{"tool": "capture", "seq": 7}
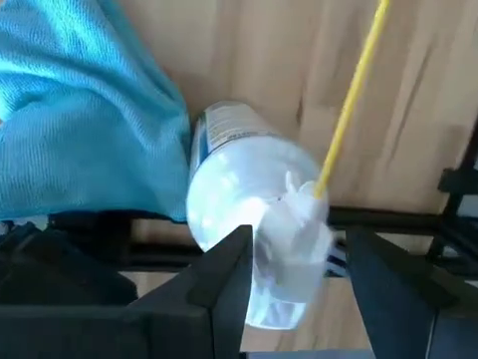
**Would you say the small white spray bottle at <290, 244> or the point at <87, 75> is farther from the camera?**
The point at <87, 75> lies farther out.

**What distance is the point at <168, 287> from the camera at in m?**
The depth is 0.066 m.

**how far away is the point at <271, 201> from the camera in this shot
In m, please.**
About 0.109 m from the camera.

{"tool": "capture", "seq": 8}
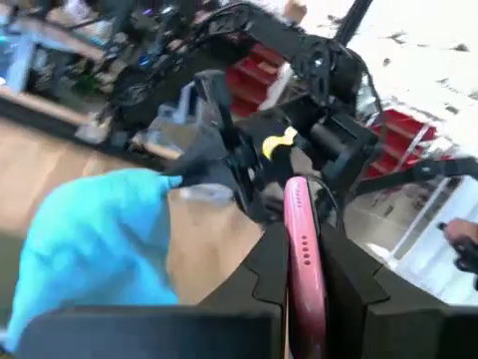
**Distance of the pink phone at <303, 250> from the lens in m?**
Roughly 0.087 m from the viewpoint.

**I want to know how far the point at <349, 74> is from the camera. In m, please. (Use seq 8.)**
0.351 m from the camera.

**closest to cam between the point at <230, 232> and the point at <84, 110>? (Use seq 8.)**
The point at <230, 232> is closer.

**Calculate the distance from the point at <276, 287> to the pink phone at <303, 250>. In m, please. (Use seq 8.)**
0.025 m

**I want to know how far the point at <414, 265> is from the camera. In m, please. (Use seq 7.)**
About 0.070 m from the camera.

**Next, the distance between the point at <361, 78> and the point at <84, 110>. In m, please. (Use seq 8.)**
Estimated: 2.886 m.

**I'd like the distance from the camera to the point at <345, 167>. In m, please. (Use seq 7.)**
It's roughly 0.311 m from the lens.

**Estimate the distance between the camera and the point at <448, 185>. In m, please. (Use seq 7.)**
Somewhere near 0.326 m.

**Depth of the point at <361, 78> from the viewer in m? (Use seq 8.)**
It's roughly 0.363 m from the lens.

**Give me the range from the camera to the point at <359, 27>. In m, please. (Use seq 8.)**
Maybe 0.719 m.

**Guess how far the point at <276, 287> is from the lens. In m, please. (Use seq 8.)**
Estimated at 0.064 m.

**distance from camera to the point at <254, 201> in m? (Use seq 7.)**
Around 0.112 m.

